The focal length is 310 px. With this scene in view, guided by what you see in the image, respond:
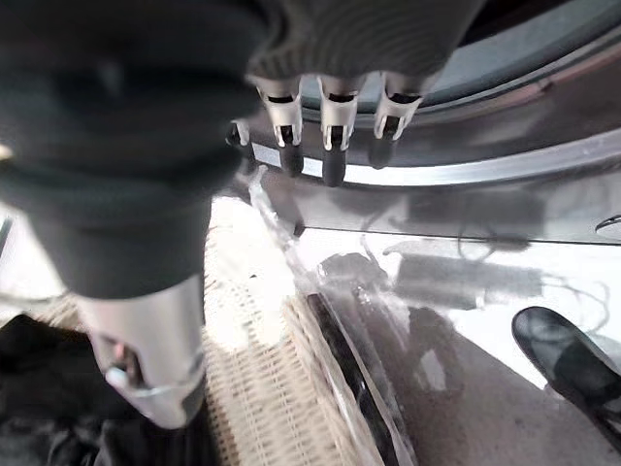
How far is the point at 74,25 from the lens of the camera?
3.7 centimetres

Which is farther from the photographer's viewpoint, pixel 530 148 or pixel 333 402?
pixel 530 148

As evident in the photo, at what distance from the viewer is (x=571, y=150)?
0.734ft

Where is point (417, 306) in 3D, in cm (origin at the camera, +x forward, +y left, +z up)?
(56.9, -22.6, -10.8)

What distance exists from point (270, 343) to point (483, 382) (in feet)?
1.436

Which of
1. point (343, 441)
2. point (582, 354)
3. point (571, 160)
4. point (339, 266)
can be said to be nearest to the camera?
point (343, 441)

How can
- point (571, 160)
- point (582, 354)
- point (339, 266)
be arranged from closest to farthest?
point (571, 160), point (582, 354), point (339, 266)

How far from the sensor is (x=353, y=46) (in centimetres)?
6.6

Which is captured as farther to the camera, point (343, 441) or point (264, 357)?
point (264, 357)

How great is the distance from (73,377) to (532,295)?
60.5cm

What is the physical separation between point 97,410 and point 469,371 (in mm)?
524

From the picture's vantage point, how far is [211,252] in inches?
10.46

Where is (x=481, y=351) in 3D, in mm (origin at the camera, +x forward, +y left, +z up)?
(507, -307, -172)

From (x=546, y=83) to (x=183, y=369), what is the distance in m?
0.244

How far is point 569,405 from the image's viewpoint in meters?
0.444

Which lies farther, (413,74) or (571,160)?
(571,160)

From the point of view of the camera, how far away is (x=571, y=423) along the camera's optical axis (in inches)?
17.24

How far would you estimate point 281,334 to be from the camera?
0.773 ft

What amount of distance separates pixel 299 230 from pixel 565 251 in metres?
0.489

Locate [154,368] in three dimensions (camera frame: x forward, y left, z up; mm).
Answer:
(76, 35, -30)

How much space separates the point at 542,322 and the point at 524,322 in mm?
23

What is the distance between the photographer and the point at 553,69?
0.173 meters

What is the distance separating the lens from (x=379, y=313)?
59.6cm
